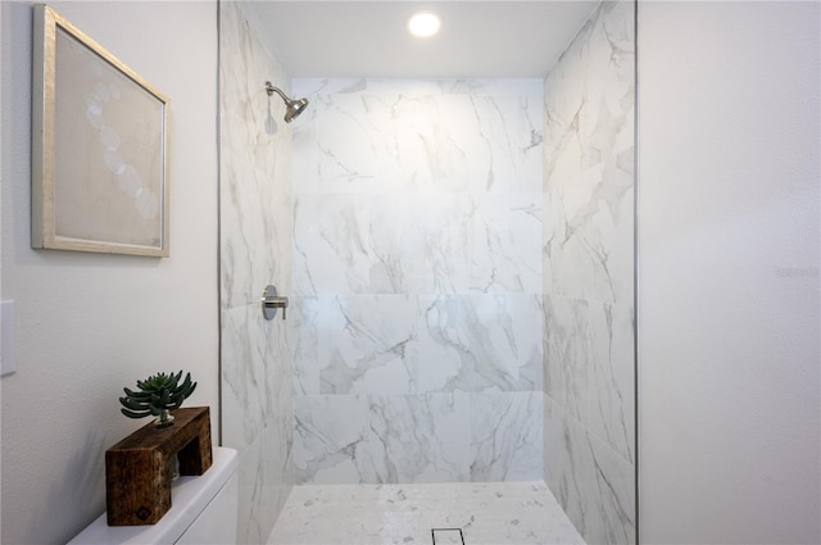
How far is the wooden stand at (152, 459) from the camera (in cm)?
70.4
